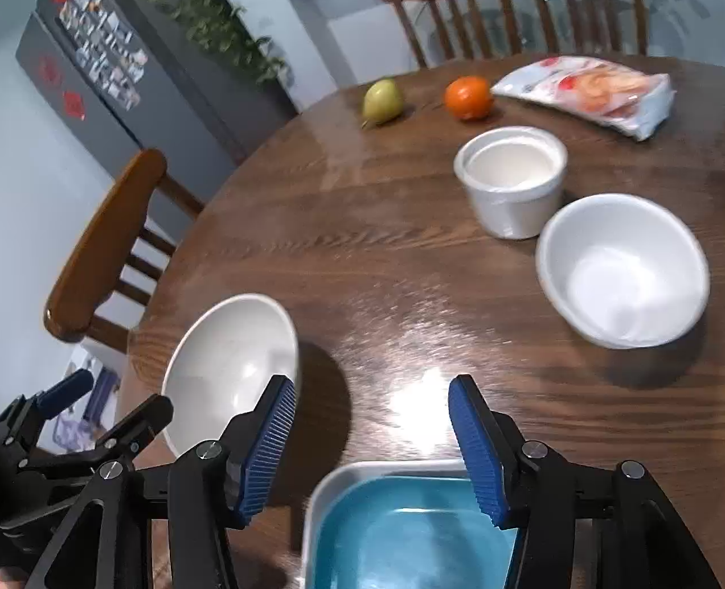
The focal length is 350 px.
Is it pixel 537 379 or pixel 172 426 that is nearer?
pixel 537 379

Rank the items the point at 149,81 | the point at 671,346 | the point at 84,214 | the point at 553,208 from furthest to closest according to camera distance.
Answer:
the point at 84,214 → the point at 149,81 → the point at 553,208 → the point at 671,346

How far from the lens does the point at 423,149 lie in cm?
38.7

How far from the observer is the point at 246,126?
3.940 ft

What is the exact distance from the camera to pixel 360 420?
0.238m

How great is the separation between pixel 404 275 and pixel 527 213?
0.115 meters

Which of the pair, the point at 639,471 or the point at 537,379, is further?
the point at 537,379

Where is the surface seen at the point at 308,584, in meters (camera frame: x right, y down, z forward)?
(-0.034, 0.173, 0.155)

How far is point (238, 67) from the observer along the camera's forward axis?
1.072 m

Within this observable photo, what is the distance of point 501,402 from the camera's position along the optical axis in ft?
0.674

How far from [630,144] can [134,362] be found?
2.161 feet

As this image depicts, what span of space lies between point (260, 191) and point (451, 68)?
382 millimetres

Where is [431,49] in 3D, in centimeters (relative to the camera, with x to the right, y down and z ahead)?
(25.2, -91.5, 106.0)

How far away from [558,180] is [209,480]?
26.1 centimetres

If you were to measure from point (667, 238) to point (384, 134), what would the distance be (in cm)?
37.2

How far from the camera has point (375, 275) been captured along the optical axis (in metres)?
0.308

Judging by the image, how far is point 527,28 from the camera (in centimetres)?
88.8

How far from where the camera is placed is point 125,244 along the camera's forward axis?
526 millimetres

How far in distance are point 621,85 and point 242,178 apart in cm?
56.6

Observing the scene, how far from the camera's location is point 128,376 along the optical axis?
39.1 centimetres

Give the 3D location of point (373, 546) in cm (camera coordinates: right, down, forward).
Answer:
(0.6, 15.2, 17.2)

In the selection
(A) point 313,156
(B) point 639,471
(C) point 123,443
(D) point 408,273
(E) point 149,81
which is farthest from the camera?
(E) point 149,81
